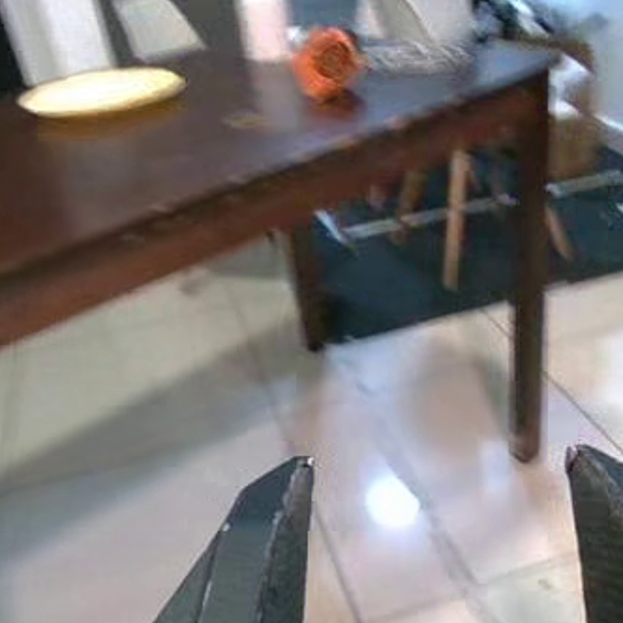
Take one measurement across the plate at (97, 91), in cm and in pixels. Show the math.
Physical span ≈ 22.4 cm
Edge pixels: (19, 103), (183, 80)
Span in pixels = sqrt((183 - 19)^2 + (103 - 80)^2) = 166 px
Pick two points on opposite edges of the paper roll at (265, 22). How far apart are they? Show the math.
Physical span ≈ 7.3 cm
Edge pixels: (239, 22), (288, 22)
Span in pixels = 288 - 239 = 49 px
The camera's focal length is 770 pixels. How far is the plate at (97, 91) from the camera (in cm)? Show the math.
Depth = focal length * physical span / span in pixels = 770 * 22.4 / 166 = 103.9 cm
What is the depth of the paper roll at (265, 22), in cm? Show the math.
Depth = focal length * physical span / span in pixels = 770 * 7.3 / 49 = 114.7 cm
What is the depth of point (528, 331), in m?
1.205
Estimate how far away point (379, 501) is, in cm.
128.5
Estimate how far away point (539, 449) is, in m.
1.345
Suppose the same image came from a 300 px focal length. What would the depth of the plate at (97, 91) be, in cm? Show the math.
Depth = focal length * physical span / span in pixels = 300 * 22.4 / 166 = 40.5 cm
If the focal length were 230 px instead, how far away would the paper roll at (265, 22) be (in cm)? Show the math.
Depth = focal length * physical span / span in pixels = 230 * 7.3 / 49 = 34.3 cm
